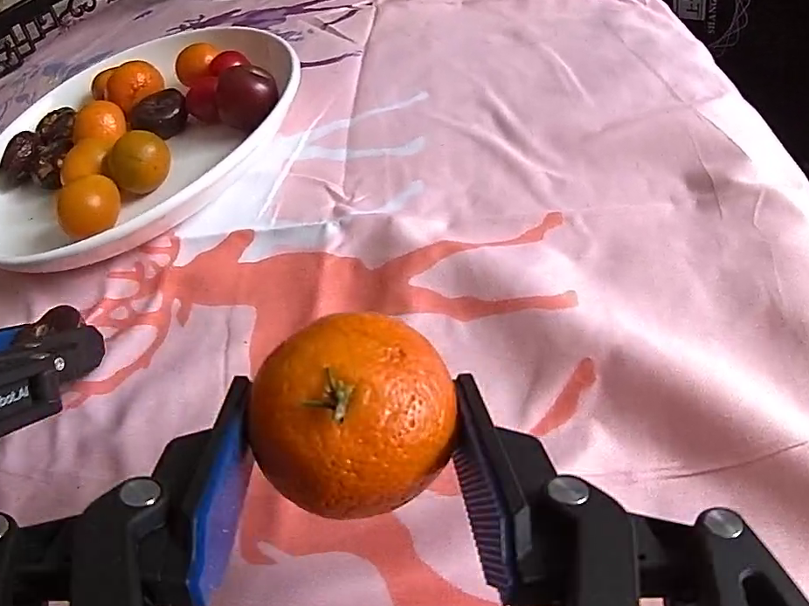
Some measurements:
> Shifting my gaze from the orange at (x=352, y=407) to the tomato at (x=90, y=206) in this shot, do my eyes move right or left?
left
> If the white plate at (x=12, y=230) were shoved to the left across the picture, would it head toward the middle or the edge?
the edge
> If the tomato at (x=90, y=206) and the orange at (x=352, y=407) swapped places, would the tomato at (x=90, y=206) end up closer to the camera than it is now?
yes
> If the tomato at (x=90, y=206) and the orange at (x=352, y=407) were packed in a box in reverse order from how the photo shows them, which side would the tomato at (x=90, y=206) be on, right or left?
right
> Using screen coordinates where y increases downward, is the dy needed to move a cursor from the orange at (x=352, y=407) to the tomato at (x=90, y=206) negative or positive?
negative
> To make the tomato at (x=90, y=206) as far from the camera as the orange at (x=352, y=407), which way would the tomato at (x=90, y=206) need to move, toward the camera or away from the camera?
toward the camera
